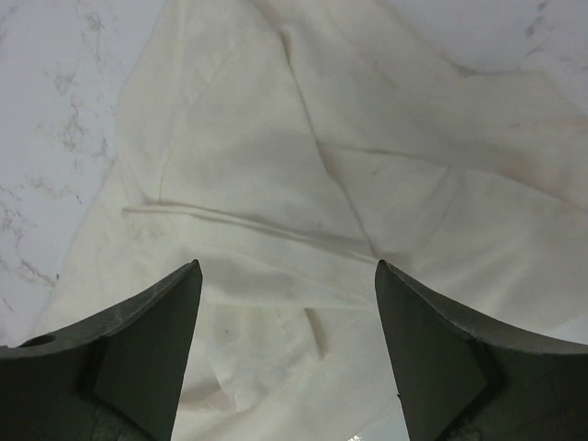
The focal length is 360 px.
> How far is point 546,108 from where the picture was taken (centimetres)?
15.3 centimetres
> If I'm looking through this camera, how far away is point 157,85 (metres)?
0.260 metres
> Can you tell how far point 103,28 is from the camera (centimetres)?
28.1 centimetres
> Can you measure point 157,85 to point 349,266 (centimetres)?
18.9 centimetres
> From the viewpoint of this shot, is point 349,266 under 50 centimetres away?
yes
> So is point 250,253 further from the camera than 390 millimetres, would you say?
no
